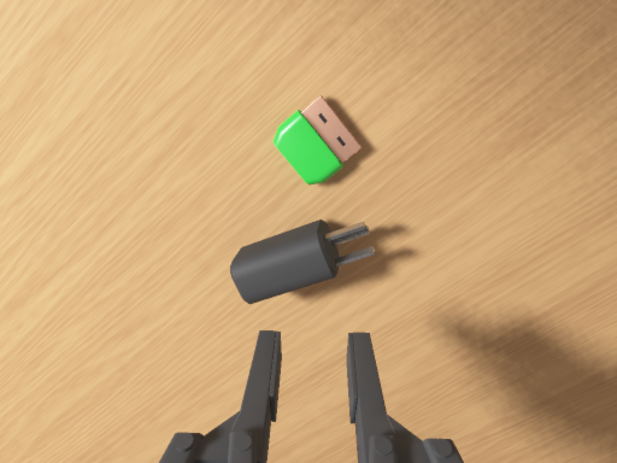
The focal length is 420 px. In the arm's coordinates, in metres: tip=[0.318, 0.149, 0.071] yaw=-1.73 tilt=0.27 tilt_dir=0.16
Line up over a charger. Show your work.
Charger: pixel (293, 259)
Spot straight below the gripper: (328, 260)
Gap right in the picture ≈ -0.014 m
Gap up in the picture ≈ 0.013 m
Picture right, in the arm's axes = (cos(yaw), sin(yaw)) = (cos(-1.73), sin(-1.73)) = (-0.159, -0.987)
Picture up, in the arm's axes = (-sin(yaw), cos(yaw)) = (0.987, -0.159)
Move = gap right * picture right + gap up * picture up = -0.014 * (-0.159, -0.987) + 0.013 * (0.987, -0.159) = (0.015, 0.012) m
Target = tip + move = (0.318, 0.149) + (0.015, 0.012) = (0.333, 0.161) m
Distance to move = sqrt(0.015^2 + 0.012^2) = 0.019 m
Lined up before the move (within 0.02 m)? 0.019 < 0.02, so yes
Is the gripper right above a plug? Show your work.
Plug: pixel (316, 141)
Spot straight below the gripper: (328, 260)
Gap right in the picture ≈ -0.006 m
Gap up in the picture ≈ 0.061 m
Picture right, in the arm's axes = (cos(yaw), sin(yaw)) = (cos(-1.73), sin(-1.73)) = (-0.159, -0.987)
Picture up, in the arm's axes = (-sin(yaw), cos(yaw)) = (0.987, -0.159)
Move = gap right * picture right + gap up * picture up = -0.006 * (-0.159, -0.987) + 0.061 * (0.987, -0.159) = (0.061, -0.004) m
Target = tip + move = (0.318, 0.149) + (0.061, -0.004) = (0.379, 0.145) m
Distance to move = sqrt(0.061^2 + (-0.004)^2) = 0.061 m
Lined up (within 0.02 m)? 0.061 >= 0.02, so no
